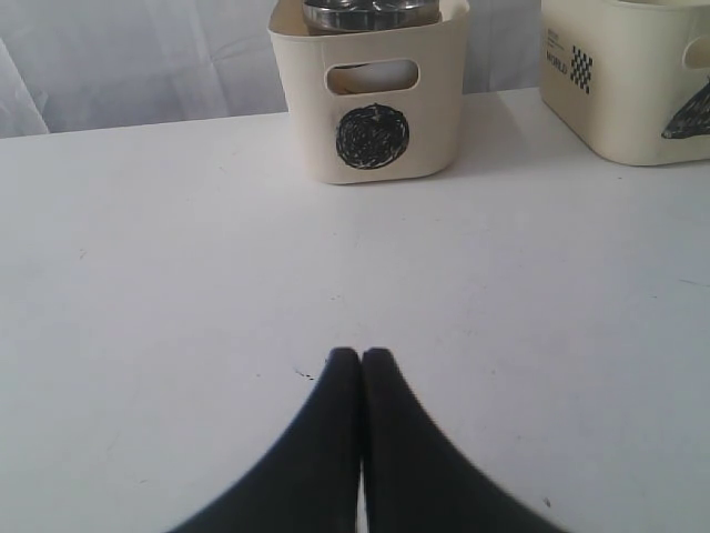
Input: Pixel [396, 131] and pixel [31, 126]: which of them is farther from the lens?
Output: Pixel [31, 126] is farther.
Input: Depth to pixel [161, 458], please.
Output: 295mm.
Input: Measure pixel [160, 320] to pixel [396, 131], straight line.
Output: They're about 254mm apart.
Input: Say the depth of pixel [160, 320].
Output: Roughly 391mm.
Input: depth check: pixel [470, 254] beyond pixel [578, 385]?
Output: yes
Input: What's the camera's distance to pixel [281, 307]?
Output: It's roughly 390mm from the lens.
